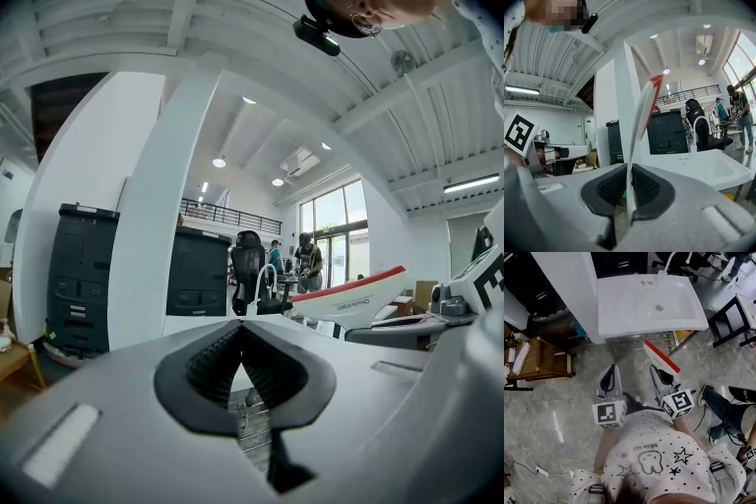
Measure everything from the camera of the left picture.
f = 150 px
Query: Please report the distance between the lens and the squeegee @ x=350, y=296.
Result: 0.5 ft, roughly.
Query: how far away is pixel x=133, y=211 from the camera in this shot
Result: Roughly 1.4 ft.
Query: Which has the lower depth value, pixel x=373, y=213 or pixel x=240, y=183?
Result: Should be pixel x=373, y=213.
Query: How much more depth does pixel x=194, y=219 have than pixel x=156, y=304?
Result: My estimate is 16.4 ft.
